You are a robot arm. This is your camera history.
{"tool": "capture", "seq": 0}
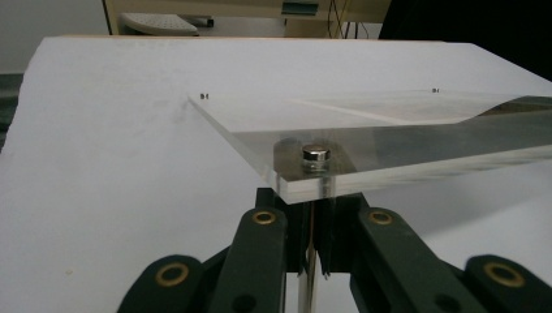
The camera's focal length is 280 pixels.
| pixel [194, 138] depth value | 24.3 cm. |
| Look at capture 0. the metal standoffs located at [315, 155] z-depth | 8.8 cm. |
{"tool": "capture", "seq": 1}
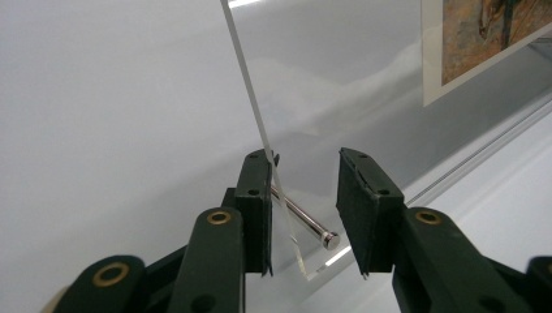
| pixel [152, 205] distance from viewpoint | 15.5 cm. |
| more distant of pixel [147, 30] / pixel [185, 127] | Pixel [147, 30]. |
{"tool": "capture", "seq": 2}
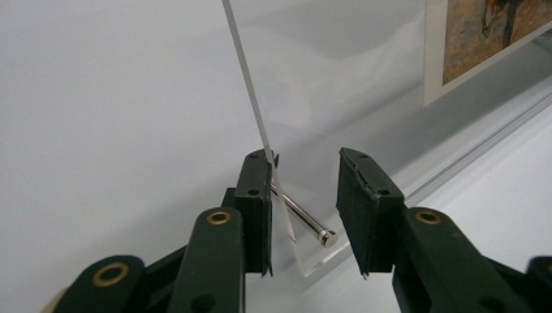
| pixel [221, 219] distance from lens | 7.5 cm. |
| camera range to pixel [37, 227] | 14.4 cm. |
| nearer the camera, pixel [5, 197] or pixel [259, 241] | Pixel [259, 241]. |
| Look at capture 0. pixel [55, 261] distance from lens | 15.1 cm. |
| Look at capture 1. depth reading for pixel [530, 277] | 6.2 cm. |
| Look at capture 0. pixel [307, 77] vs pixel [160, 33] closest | Pixel [307, 77]. |
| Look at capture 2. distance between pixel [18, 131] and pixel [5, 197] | 5.0 cm. |
